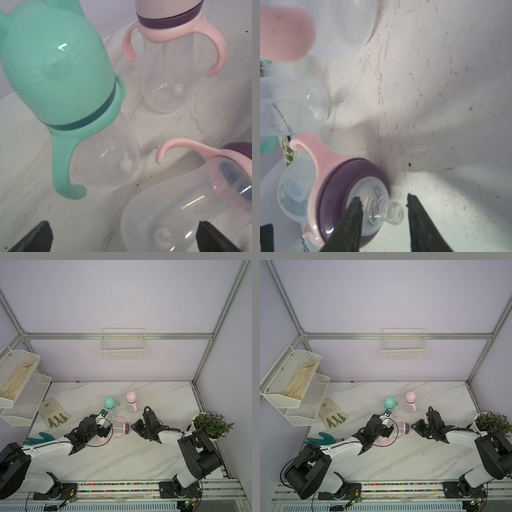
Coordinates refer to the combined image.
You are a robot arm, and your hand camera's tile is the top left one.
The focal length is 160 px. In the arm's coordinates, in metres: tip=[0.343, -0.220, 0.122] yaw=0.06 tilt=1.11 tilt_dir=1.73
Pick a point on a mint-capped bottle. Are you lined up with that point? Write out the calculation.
Mint-capped bottle: at (55, 73)
Going straight down, the gripper lands at: (146, 246)
Gap right in the picture ≈ -0.024 m
Gap up in the picture ≈ 0.061 m
Picture right, in the arm's axes = (cos(yaw), sin(yaw)) = (cos(0.06), sin(0.06)) = (0.998, 0.060)
Picture up, in the arm's axes = (-sin(yaw), cos(yaw)) = (-0.060, 0.998)
Move = gap right × picture right + gap up × picture up = -0.024 × (0.998, 0.060) + 0.061 × (-0.060, 0.998) = (-0.028, 0.059) m
Target = tip + move = (0.343, -0.220) + (-0.028, 0.059) = (0.315, -0.161) m
Length of the move = √((-0.028)² + 0.059²) = 0.065 m
Lined up (within 0.02 m)? 0.065 ≥ 0.02, so no
